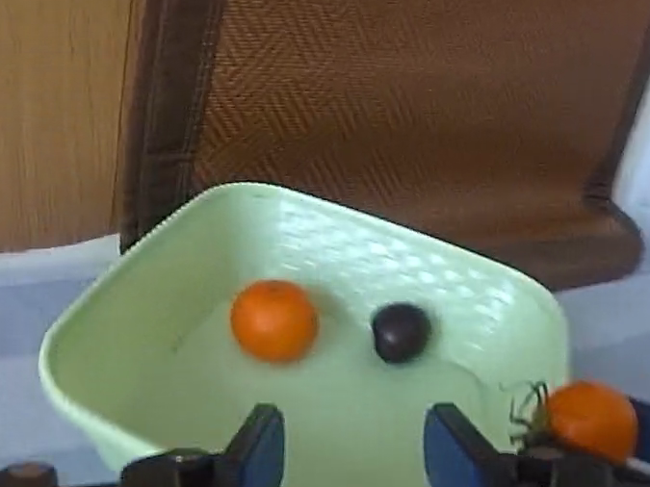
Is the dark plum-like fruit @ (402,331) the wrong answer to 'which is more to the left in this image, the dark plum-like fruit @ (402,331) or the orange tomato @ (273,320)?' yes
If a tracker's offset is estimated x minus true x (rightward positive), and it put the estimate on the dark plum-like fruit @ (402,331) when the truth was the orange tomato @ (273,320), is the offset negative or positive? positive
